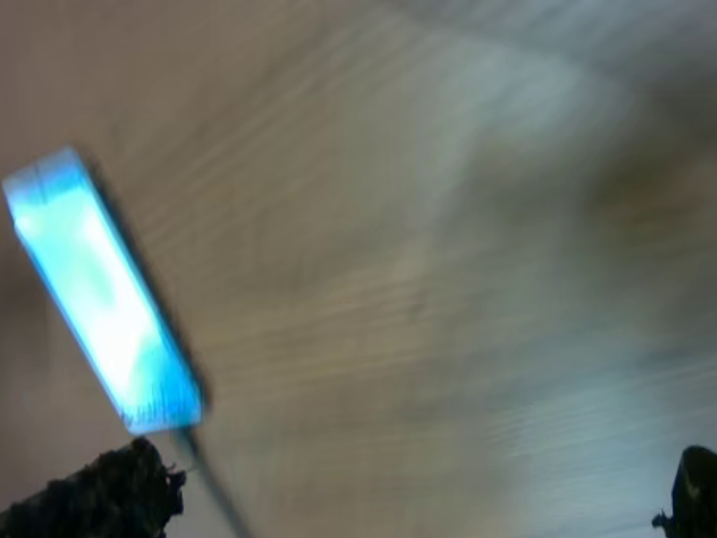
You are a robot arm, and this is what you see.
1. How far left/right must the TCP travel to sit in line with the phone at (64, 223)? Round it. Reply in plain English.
The horizontal offset in the image from the tool tip to the phone at (64, 223) is 21 cm left.
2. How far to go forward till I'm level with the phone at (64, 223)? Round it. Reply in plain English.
Moving straight along its axis, the tool tip reaches the level of the phone at (64, 223) after 20 cm.
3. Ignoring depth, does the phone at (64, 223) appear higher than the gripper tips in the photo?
Yes.
